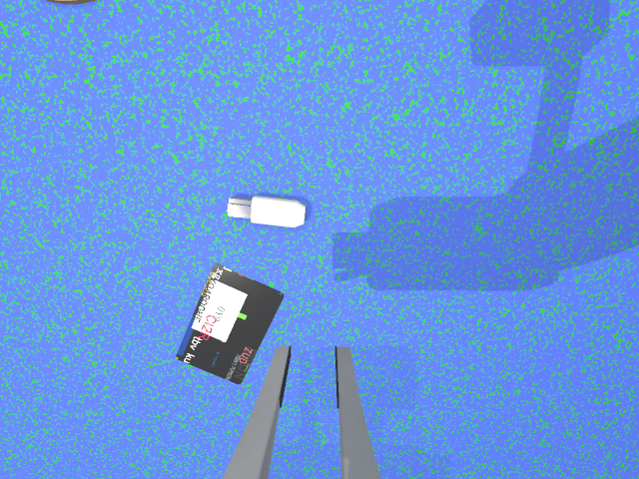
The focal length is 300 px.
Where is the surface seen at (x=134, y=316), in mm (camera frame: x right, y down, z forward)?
(-137, 57, 225)

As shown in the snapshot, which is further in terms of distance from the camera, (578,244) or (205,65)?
(578,244)

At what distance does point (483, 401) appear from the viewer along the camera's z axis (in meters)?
0.237

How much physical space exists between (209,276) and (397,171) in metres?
0.147

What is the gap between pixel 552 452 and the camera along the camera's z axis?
248mm

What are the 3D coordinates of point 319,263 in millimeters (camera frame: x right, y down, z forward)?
(0, 17, 211)

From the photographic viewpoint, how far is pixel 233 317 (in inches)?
8.75

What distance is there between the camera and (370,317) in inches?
8.68

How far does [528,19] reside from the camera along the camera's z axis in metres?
0.171

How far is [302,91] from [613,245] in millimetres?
227

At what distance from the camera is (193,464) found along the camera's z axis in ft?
0.854

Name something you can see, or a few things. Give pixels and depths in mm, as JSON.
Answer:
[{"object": "plug", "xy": [268, 211], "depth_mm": 190}, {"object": "card", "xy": [229, 324], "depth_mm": 224}]

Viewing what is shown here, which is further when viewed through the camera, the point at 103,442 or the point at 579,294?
the point at 103,442

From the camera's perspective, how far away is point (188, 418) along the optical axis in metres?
0.248

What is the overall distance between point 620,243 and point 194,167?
28.4 centimetres

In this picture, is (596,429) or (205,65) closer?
(205,65)

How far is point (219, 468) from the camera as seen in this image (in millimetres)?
261

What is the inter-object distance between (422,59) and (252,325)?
0.675 ft
